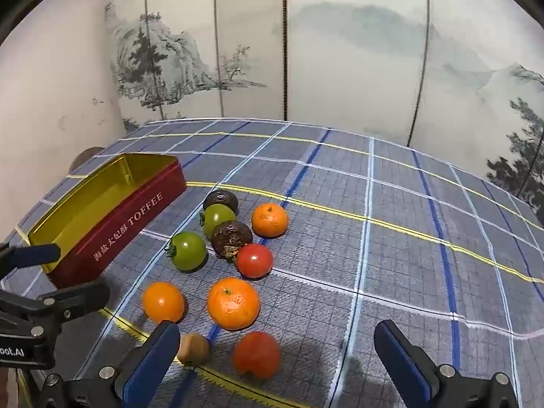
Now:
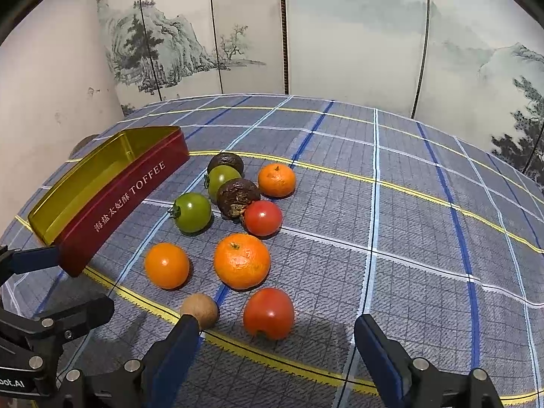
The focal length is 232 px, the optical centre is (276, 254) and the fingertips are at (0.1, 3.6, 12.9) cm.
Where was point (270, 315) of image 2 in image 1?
[258, 356]
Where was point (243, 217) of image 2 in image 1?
[236, 259]
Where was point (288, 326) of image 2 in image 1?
[275, 366]
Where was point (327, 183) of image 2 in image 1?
[319, 222]
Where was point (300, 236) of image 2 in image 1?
[290, 278]
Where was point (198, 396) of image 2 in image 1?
out of view
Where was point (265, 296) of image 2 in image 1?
[254, 337]
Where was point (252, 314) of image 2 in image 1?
[242, 354]
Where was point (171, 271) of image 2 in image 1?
[167, 311]
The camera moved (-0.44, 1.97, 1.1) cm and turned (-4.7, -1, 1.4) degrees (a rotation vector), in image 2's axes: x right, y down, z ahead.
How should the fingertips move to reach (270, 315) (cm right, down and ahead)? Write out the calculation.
Match in image 1: (258, 356)
Lens distortion: too large to triangulate
Depth ≈ 13.0 cm
Right of the camera = (x − centre x) × depth / focal length = (270 − 276) × 13.0 / 232 = -0.3 cm
Down from the camera = (y − centre y) × depth / focal length = (315 − 254) × 13.0 / 232 = 3.4 cm
Offset = (right, down, depth) − fingertips = (-0.3, 3.4, 13.0) − (0.1, 3.6, 12.9) = (-0.4, -0.2, 0.1) cm
If I closed now, would that point be between the fingertips? yes
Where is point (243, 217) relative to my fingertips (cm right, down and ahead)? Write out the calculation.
Match in image 1: (236, 259)
Lens distortion: small
Without the rotation = (236, 259) rotated by (4.7, 1, -1.4) degrees = (240, 241)
Parallax in y = 241 − 217 = 24 px
Pixels from centre = 241 − 254 = -13 px
Depth = (focal length × move down − pixels from centre × move ahead) / parallax = (232 × 1.97 − (-13) × 1.1) / 24 = (457.04 − (-14.3)) / 24 = 471.34 / 24 = 19.6 cm
Right of the camera = (x − centre x) × depth / focal length = (243 − 276) × 19.6 / 232 = -2.8 cm
Down from the camera = (y − centre y) × depth / focal length = (217 − 254) × 19.6 / 232 = -3.1 cm
Offset = (right, down, depth) − fingertips = (-2.8, -3.1, 19.6) − (0.1, 3.6, 12.9) = (-2.9, -6.7, 6.7) cm
If I closed now, would that point be between the fingertips? no
